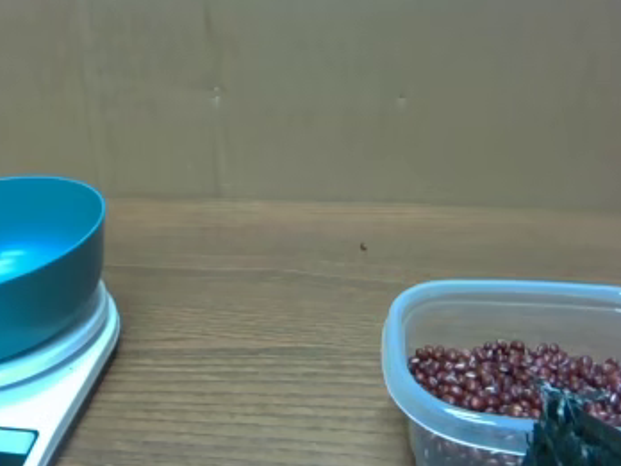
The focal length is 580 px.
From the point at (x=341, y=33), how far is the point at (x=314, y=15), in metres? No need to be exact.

Roughly 0.03 metres.

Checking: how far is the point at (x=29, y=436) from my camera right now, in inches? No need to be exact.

I'd estimate 12 inches.

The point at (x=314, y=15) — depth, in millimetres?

Looks like 551 millimetres.

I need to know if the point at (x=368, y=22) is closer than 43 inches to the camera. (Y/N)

Y

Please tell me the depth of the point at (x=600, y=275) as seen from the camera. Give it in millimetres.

Close to 492 millimetres.

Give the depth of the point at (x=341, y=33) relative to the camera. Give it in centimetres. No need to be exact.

It's roughly 56 centimetres from the lens.

